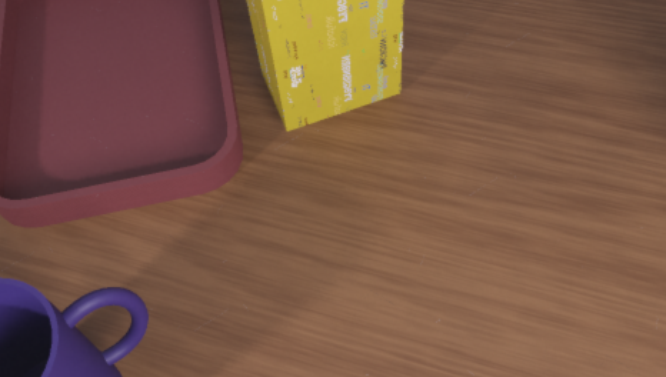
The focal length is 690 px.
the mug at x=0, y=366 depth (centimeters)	42.0
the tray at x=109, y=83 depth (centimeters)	57.2
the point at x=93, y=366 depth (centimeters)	38.4
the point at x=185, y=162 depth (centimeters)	52.5
